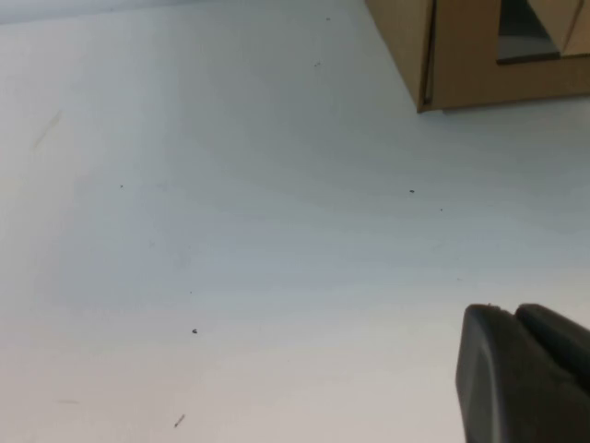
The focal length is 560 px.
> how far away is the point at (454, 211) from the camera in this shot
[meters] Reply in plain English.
From the lens, the point at (454, 211) is about 0.346 meters away.
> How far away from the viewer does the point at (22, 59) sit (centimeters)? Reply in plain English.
From the lens, the point at (22, 59) is about 59.0 centimeters away.
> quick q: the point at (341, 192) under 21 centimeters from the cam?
no
